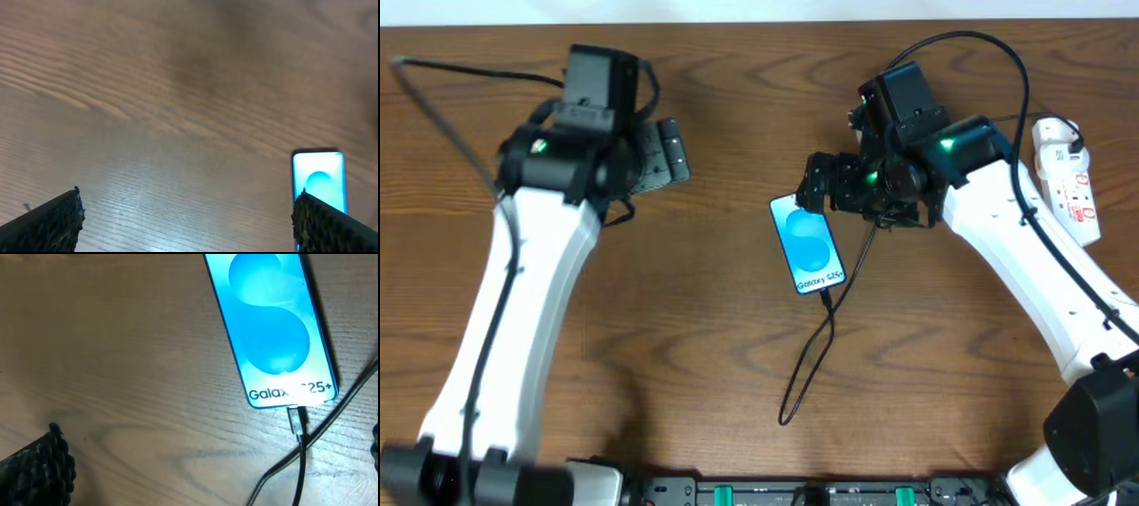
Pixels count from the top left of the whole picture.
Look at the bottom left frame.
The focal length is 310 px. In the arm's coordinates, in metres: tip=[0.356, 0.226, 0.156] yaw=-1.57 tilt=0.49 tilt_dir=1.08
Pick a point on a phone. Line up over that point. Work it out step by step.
Phone: at (269, 310)
Going straight down, the gripper lands at: (300, 346)
Error right in the image ≈ -0.025 m
Error up in the image ≈ 0.026 m
Image right, in the arm's axes = (cos(yaw), sin(yaw)) = (cos(-1.57), sin(-1.57)) = (0.001, -1.000)
Image up, in the arm's axes = (-sin(yaw), cos(yaw)) = (1.000, 0.001)
Move = error right × image right + error up × image up = -0.025 × (0.001, -1.000) + 0.026 × (1.000, 0.001) = (0.026, 0.025) m
Target = tip + move = (0.356, 0.226) + (0.026, 0.025) = (0.382, 0.251) m
Length of the move = √(0.026² + 0.025²) = 0.036 m
Lined up before moving (within 0.02 m)? 0.036 ≥ 0.02, so no
